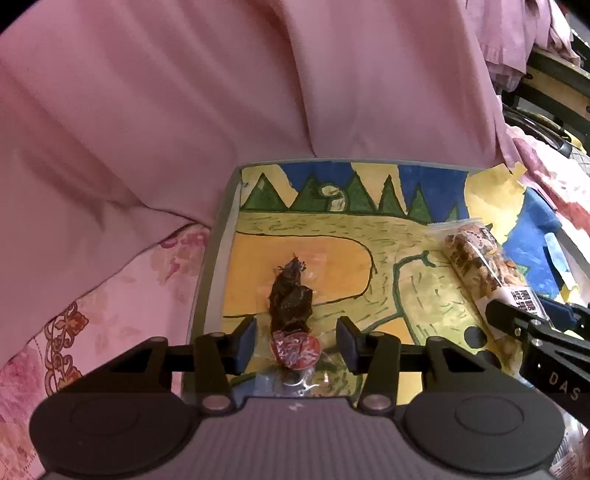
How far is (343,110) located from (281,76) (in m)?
0.098

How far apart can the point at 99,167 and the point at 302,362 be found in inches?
10.25

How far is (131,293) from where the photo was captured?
0.610 feet

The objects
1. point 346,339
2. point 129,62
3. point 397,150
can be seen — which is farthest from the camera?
point 397,150

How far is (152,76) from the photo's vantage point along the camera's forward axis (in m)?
0.191

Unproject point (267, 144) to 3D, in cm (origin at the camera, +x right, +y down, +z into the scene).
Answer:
(-3.6, -13.6, 31.3)

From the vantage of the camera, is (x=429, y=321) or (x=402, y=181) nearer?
(x=429, y=321)

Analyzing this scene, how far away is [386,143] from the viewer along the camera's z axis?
35.5 centimetres

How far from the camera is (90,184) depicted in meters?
0.224

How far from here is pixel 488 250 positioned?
0.588 ft

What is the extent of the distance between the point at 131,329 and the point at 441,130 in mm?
434

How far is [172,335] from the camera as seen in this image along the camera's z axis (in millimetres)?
166

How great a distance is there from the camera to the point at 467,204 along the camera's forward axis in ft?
0.903

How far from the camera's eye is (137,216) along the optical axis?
24.9 centimetres

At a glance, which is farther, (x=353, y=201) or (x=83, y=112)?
(x=353, y=201)

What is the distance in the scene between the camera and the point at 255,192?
0.275 m

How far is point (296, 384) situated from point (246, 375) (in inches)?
1.21

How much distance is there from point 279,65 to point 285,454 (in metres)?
0.319

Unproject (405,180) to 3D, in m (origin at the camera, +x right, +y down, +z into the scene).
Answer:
(0.122, -0.085, 0.282)

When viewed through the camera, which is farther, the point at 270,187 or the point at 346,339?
the point at 270,187

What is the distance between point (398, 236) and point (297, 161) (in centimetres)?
13.0

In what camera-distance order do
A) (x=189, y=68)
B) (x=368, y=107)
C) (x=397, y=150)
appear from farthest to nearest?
(x=397, y=150)
(x=368, y=107)
(x=189, y=68)

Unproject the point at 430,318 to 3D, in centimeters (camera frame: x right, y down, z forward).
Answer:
(9.6, 4.4, 17.7)
